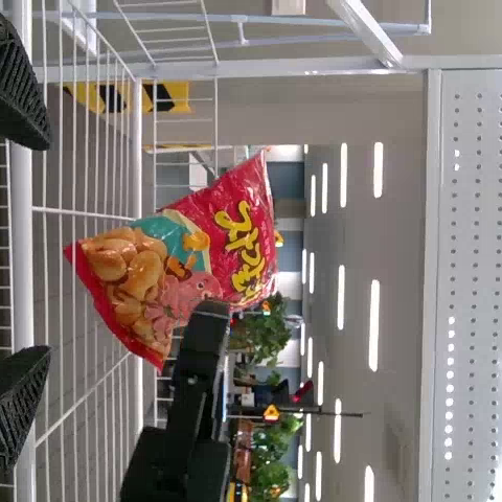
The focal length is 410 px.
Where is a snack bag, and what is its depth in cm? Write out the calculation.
Pixel: (207, 246)
Edge pixels: (101, 314), (273, 230)
Size in the image = √((273 − 101)² + (314 − 230)²) = 191 px
Actual size ≈ 19.4 cm
Distance = focal length × actual size / size in the image = 410 × 19.4 / 191 = 41.6 cm
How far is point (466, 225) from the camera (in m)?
0.468
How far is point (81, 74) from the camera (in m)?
0.507
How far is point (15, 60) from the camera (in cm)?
14.2
